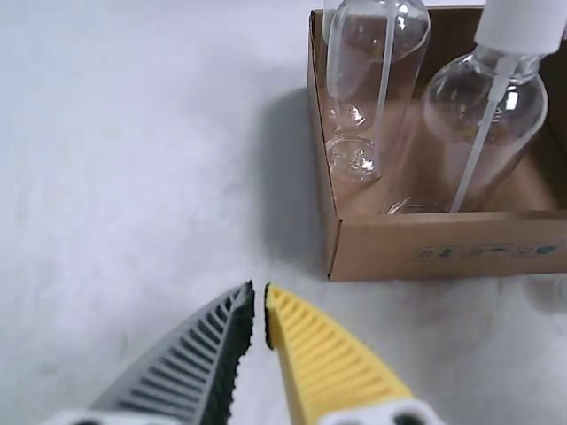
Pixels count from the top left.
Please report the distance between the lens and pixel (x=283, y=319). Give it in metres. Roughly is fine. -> Pixel (x=283, y=319) sits about 0.12 metres away.
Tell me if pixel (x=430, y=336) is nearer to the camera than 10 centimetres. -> No
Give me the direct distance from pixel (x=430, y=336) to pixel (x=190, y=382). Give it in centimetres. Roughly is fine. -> Close to 17 centimetres.
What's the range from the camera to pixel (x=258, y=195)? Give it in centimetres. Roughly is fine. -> 28 centimetres.
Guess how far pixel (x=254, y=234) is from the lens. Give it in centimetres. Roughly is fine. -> About 27 centimetres.
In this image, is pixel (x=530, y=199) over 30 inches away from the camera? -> No
